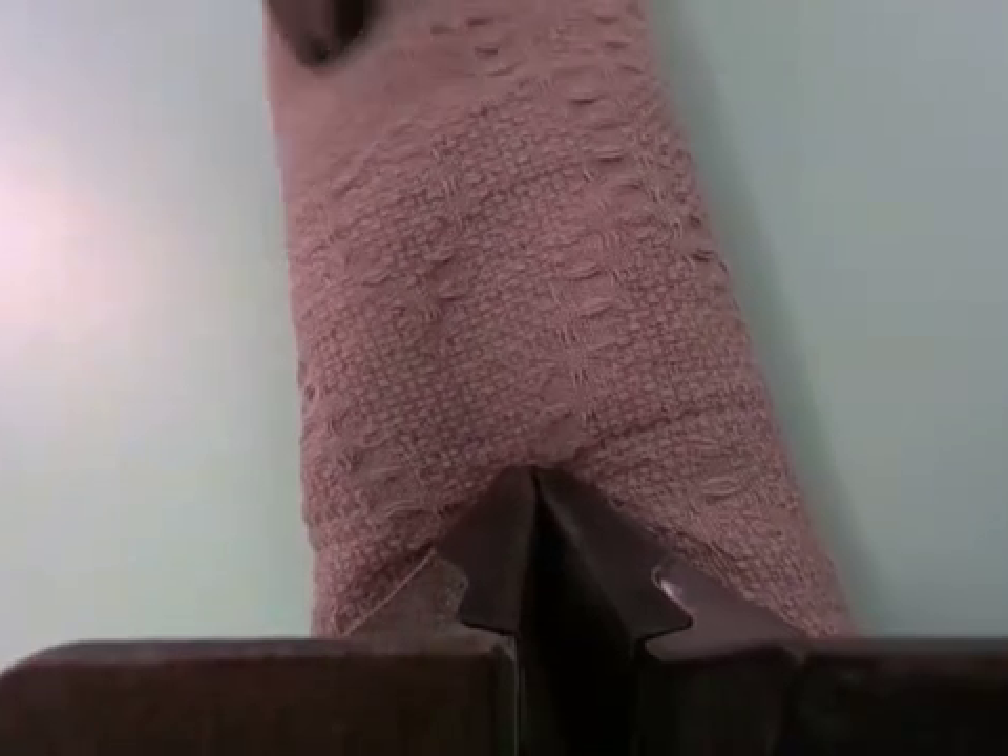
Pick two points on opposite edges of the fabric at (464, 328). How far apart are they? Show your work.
Physical size ≈ 7.1 cm
Edges: (299, 343), (736, 306)
Size in the image = sqrt((736 - 299)^2 + (343 - 306)^2) = 439 px
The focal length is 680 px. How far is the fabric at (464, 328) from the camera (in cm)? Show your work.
Distance from the camera = focal length * physical size / size in the image = 680 * 7.1 / 439 = 11.0 cm
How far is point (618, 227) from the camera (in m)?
0.105
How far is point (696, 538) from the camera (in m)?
0.090
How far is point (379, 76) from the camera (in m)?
0.125
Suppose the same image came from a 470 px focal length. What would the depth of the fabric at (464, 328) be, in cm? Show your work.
Distance from the camera = focal length * physical size / size in the image = 470 * 7.1 / 439 = 7.6 cm
